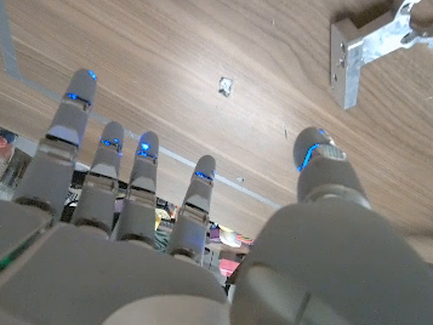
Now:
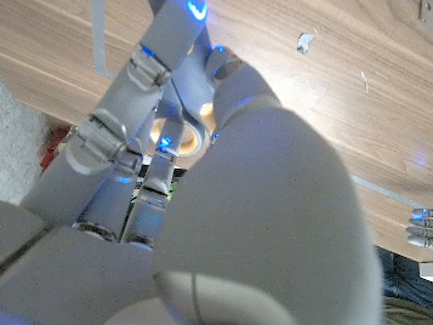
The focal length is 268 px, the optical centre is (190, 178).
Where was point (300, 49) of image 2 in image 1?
[221, 91]
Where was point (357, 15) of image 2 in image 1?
[273, 70]
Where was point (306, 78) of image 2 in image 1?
[231, 118]
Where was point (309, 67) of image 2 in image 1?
[233, 109]
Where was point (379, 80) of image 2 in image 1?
[297, 131]
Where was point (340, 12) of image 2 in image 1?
[256, 65]
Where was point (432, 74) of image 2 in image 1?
[343, 133]
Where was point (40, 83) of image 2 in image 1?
out of view
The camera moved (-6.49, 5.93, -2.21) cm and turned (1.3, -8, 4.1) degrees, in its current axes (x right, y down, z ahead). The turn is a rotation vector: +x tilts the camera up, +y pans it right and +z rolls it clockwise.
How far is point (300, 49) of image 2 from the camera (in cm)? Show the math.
Same point in image 1: (221, 91)
Lens distortion: small, but non-square pixels can throw off triangulation
Depth: about 35.8 cm
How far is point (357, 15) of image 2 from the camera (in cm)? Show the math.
Same point in image 1: (273, 70)
Lens distortion: small, but non-square pixels can throw off triangulation
Depth: about 30.1 cm
